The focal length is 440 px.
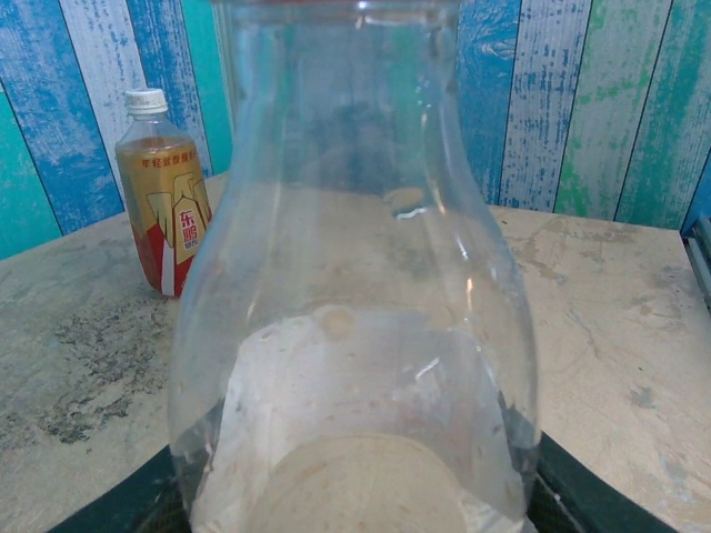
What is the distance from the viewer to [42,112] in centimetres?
52.6

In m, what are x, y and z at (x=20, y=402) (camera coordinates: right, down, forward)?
(-0.235, 0.095, 0.300)

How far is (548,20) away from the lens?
53.8cm

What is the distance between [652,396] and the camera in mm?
291

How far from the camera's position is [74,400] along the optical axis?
0.301 metres

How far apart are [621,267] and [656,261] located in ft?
0.142

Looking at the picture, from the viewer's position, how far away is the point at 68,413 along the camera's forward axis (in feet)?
0.953

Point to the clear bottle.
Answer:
(356, 279)

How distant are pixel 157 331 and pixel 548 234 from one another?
442 millimetres

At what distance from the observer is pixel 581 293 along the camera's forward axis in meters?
0.407

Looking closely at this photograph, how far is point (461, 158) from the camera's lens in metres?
0.654

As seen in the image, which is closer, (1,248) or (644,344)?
(644,344)

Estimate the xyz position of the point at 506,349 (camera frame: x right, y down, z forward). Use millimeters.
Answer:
(115, 63, 334)

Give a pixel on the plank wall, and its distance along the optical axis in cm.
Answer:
[578, 101], 56.2 cm

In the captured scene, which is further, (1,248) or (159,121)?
(1,248)

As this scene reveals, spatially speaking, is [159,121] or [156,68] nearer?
[159,121]

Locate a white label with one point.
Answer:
(333, 422)

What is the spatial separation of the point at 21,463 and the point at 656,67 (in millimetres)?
707

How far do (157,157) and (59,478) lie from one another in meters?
0.239

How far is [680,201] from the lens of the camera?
1.841 ft
